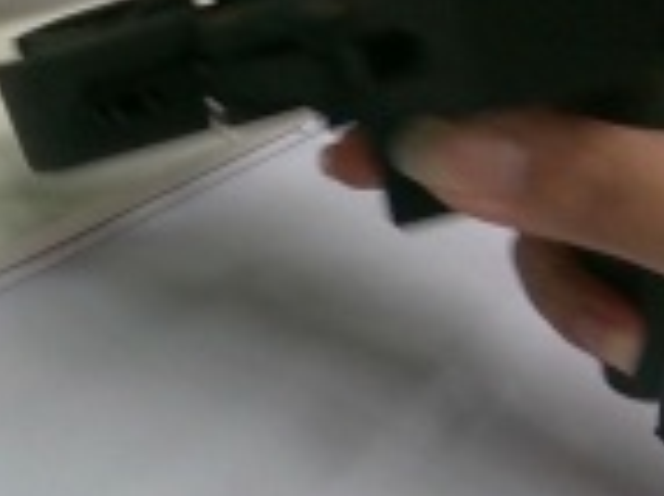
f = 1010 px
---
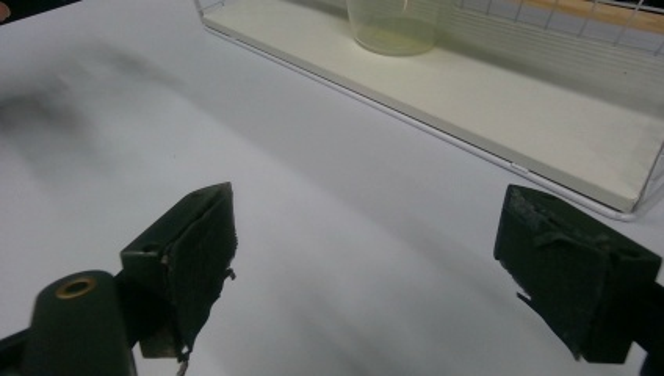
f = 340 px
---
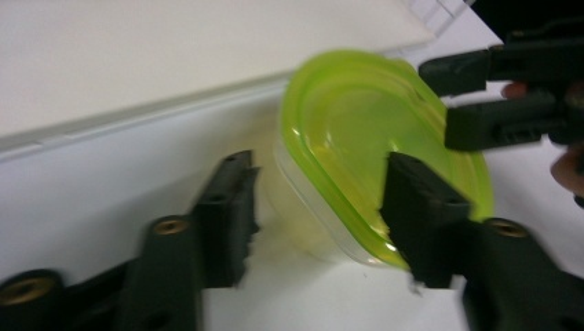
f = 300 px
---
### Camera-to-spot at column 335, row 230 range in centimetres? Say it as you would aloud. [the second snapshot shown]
Nineteen centimetres

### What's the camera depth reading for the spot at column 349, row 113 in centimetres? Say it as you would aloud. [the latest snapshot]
Twelve centimetres

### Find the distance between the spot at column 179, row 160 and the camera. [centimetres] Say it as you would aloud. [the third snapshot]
Fifteen centimetres

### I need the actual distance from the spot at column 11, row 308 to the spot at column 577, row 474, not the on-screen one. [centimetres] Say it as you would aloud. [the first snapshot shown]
Fourteen centimetres

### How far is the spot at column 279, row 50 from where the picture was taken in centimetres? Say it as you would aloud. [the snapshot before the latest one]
Thirty centimetres

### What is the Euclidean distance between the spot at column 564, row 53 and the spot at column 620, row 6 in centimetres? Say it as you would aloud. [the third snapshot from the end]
One centimetre

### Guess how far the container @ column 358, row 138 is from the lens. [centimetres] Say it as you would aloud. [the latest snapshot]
Twelve centimetres

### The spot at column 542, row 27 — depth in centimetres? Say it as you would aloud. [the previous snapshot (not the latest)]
Twenty-nine centimetres

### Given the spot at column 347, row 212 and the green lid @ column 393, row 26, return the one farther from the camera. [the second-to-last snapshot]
The green lid @ column 393, row 26

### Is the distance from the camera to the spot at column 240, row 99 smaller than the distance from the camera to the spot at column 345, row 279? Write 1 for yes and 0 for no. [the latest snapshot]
0

